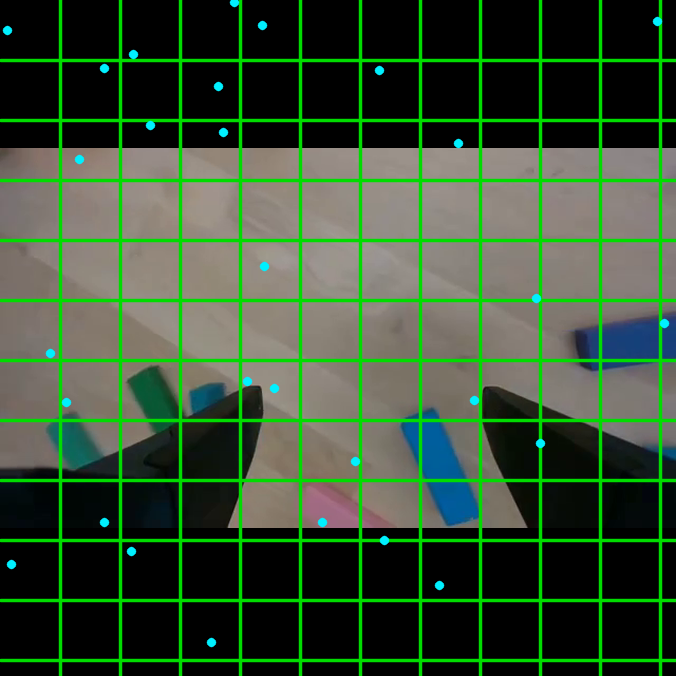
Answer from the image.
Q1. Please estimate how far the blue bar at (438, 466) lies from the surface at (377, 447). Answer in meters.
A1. 0.045 m

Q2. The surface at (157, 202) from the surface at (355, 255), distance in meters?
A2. 0.166 m

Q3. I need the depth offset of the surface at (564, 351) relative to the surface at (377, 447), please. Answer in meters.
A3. -0.036 m

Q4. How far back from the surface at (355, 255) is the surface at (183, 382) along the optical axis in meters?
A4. 0.044 m

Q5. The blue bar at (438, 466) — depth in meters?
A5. 0.225 m

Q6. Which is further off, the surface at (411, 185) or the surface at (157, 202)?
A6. The surface at (157, 202)

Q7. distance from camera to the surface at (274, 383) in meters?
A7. 0.264 m

